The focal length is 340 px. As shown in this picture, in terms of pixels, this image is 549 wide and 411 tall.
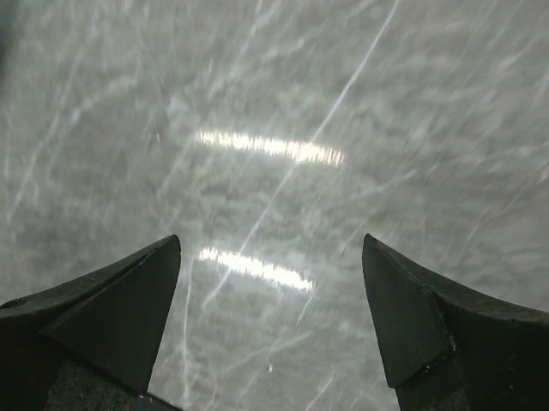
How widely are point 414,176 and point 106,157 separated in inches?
12.25

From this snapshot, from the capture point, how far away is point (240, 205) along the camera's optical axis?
30.7 centimetres

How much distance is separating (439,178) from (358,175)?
0.060 meters

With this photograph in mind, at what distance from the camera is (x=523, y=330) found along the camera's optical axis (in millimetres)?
49

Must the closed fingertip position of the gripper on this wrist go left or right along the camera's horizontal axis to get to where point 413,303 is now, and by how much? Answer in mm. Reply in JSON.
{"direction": "right", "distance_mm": 41}

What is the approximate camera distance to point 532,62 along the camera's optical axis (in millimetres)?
234

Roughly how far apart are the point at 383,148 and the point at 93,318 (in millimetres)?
236

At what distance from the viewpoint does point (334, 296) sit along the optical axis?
0.909ft

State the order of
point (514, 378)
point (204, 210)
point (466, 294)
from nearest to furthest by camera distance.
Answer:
point (514, 378) < point (466, 294) < point (204, 210)

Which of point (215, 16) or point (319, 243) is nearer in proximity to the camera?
point (319, 243)

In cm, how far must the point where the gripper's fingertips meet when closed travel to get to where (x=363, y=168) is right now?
14.9

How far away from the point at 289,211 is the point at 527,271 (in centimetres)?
17.9

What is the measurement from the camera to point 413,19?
261 millimetres

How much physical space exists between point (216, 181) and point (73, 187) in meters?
0.186

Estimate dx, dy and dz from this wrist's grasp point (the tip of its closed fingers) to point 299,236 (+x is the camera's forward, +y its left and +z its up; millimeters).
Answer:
(139, -21, -10)

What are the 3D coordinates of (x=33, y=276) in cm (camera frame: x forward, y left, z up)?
(39.8, 29.7, -8.6)

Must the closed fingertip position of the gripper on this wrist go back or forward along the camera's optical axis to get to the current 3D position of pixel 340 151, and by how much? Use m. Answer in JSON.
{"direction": "forward", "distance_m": 0.129}

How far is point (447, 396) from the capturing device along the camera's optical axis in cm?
7.4

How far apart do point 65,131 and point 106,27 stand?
125 millimetres

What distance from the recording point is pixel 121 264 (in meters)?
0.108

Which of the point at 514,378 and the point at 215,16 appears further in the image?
the point at 215,16

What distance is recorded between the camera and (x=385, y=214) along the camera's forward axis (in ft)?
0.870

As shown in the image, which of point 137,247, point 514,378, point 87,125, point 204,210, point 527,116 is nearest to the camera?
point 514,378

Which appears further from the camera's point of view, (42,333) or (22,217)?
(22,217)

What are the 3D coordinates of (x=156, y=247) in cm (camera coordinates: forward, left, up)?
(12.5, 4.7, -1.6)

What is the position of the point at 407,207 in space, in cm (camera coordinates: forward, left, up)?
(26.0, -9.8, -0.3)

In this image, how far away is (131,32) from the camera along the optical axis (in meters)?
0.355
